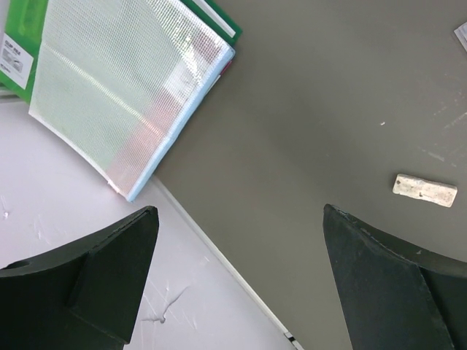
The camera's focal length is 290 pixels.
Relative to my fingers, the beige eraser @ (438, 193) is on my right.
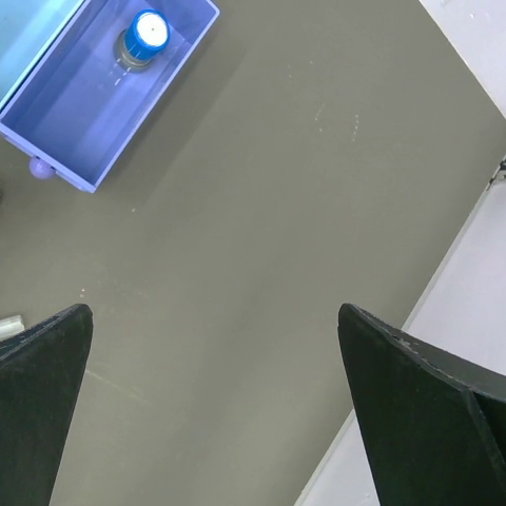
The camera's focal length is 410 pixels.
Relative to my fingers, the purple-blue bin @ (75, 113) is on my left.
